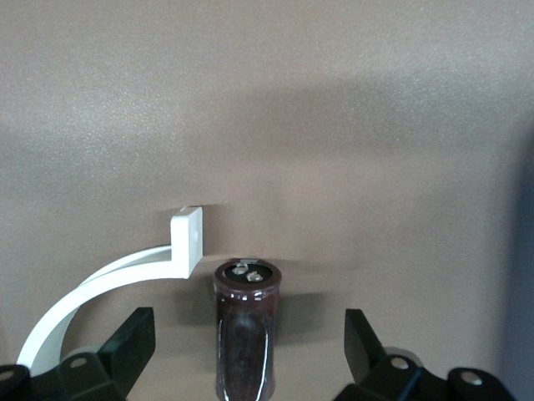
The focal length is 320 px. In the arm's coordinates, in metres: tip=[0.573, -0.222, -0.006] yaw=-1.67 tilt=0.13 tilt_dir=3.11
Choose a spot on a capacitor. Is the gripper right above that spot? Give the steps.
Capacitor: pixel (247, 333)
Where the gripper would land: (249, 326)
Error right in the image ≈ 0.001 m
Error up in the image ≈ 0.014 m (measured parallel to the ground, though from here the point appears below the landing spot)
Image right, in the arm's axes = (cos(yaw), sin(yaw)) = (cos(-1.67), sin(-1.67)) = (-0.099, -0.995)
Image up, in the arm's axes = (-sin(yaw), cos(yaw)) = (0.995, -0.099)
Move = error right × image right + error up × image up = 0.001 × (-0.099, -0.995) + 0.014 × (0.995, -0.099) = (0.014, -0.002) m
Target = tip + move = (0.573, -0.222) + (0.014, -0.002) = (0.587, -0.224) m
Length of the move = √(0.014² + (-0.002)²) = 0.014 m
Lined up (within 0.02 m)? 0.014 < 0.02, so yes
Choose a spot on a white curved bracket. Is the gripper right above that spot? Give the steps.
White curved bracket: pixel (124, 272)
Where the gripper would land: (249, 326)
Error right in the image ≈ -0.048 m
Error up in the image ≈ 0.041 m
Image right, in the arm's axes = (cos(yaw), sin(yaw)) = (cos(-1.67), sin(-1.67)) = (-0.099, -0.995)
Image up, in the arm's axes = (-sin(yaw), cos(yaw)) = (0.995, -0.099)
Move = error right × image right + error up × image up = -0.048 × (-0.099, -0.995) + 0.041 × (0.995, -0.099) = (0.046, 0.044) m
Target = tip + move = (0.573, -0.222) + (0.046, 0.044) = (0.619, -0.178) m
Length of the move = √(0.046² + 0.044²) = 0.064 m
Lined up (within 0.02 m)? 0.064 ≥ 0.02, so no
